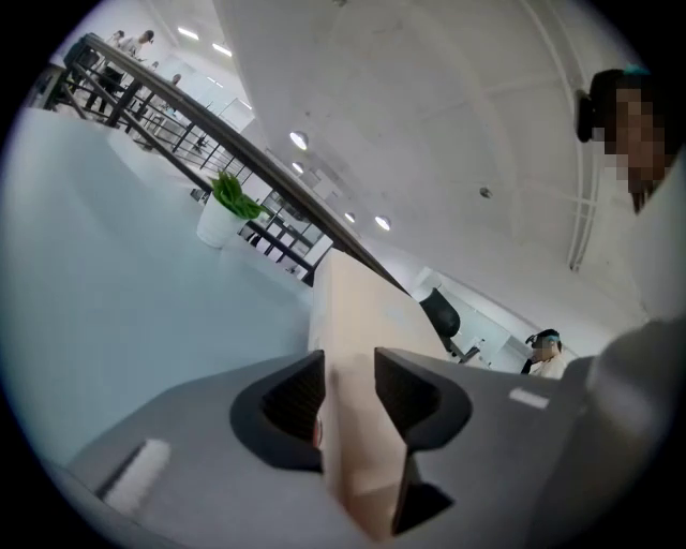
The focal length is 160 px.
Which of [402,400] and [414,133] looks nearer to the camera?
[402,400]

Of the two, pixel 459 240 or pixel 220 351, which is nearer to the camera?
pixel 220 351

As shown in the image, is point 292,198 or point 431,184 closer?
point 292,198

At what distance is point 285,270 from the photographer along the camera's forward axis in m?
0.559

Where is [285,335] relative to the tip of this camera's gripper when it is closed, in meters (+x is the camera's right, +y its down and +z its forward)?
(-0.123, 0.067, 0.177)

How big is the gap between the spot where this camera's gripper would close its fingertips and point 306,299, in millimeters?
407

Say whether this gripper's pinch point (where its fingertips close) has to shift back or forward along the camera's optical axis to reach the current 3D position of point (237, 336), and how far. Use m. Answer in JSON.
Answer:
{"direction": "forward", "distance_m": 0.089}

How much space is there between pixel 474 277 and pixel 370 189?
12.460 feet

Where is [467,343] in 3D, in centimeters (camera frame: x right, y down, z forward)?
(332.0, 195.6, 357.3)

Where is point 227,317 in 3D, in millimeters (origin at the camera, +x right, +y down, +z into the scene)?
(-180, 70, 209)

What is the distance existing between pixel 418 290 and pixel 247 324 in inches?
187.61

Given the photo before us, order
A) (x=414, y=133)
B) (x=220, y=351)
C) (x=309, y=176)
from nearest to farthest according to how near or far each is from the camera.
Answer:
(x=220, y=351), (x=414, y=133), (x=309, y=176)

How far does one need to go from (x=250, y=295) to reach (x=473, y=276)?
148.47 inches

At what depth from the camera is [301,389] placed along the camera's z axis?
0.224 ft

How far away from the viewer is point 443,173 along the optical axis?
2608mm

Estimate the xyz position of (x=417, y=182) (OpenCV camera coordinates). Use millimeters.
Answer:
(1657, -2072, 3287)

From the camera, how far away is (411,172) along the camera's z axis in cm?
315.2

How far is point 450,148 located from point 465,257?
7.407 feet

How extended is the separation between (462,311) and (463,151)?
161.88 inches

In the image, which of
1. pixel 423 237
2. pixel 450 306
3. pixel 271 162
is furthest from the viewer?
pixel 423 237

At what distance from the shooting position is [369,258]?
2.487ft

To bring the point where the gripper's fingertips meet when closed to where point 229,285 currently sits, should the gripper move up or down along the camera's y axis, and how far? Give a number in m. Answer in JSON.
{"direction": "up", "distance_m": 0.027}

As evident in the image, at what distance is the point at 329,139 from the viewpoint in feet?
12.126

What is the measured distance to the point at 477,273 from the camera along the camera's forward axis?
2.751 metres

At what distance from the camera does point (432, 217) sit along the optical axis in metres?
3.904

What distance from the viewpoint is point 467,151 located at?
188.2cm

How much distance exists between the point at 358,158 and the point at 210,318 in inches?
189.13
